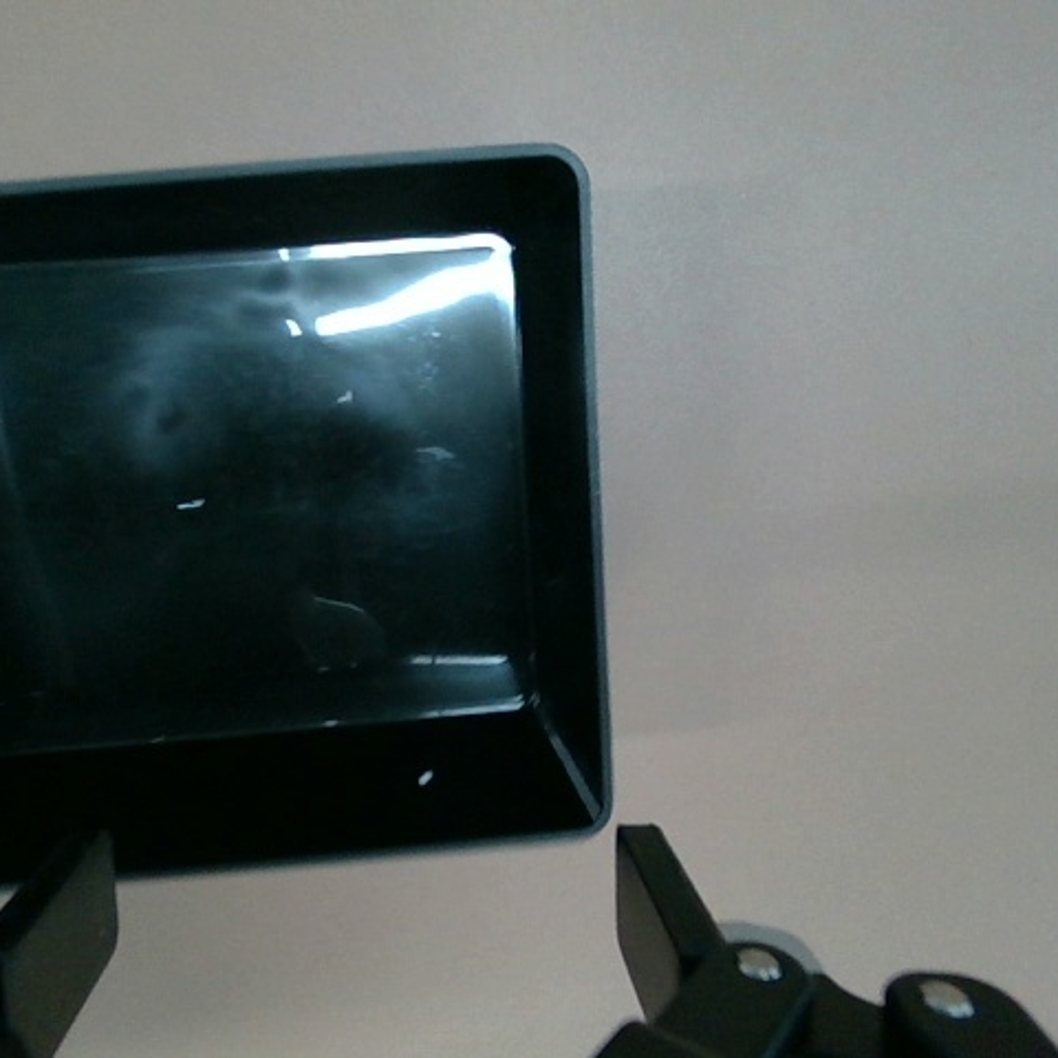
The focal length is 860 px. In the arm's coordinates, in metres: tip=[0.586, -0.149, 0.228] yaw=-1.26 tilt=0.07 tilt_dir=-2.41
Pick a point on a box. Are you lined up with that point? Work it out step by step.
Box: at (197, 530)
Spot straight below the gripper: (380, 571)
Error right in the picture ≈ -0.083 m
Error up in the picture ≈ 0.022 m
Picture right, in the arm's axes = (cos(yaw), sin(yaw)) = (cos(-1.26), sin(-1.26)) = (0.306, -0.952)
Picture up, in the arm's axes = (-sin(yaw), cos(yaw)) = (0.952, 0.306)
Move = error right * picture right + error up * picture up = -0.083 * (0.306, -0.952) + 0.022 * (0.952, 0.306) = (-0.004, 0.086) m
New position = tip + move = (0.586, -0.149) + (-0.004, 0.086) = (0.582, -0.063) m
Distance to move = sqrt((-0.004)^2 + 0.086^2) = 0.086 m
Lined up (within 0.02 m)? 0.086 >= 0.02, so no
